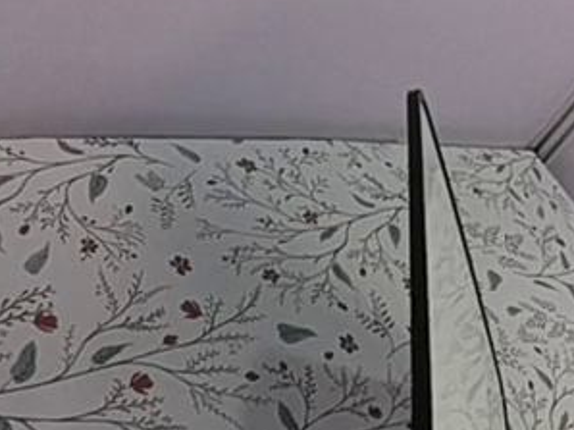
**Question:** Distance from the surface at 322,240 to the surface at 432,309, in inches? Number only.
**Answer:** 14.2

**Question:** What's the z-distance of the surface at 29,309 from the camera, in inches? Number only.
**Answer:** 16.0

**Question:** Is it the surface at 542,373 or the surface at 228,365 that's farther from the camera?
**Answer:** surface at 542,373

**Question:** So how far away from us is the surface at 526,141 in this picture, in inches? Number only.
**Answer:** 36.5

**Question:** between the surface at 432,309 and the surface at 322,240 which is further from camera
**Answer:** surface at 322,240

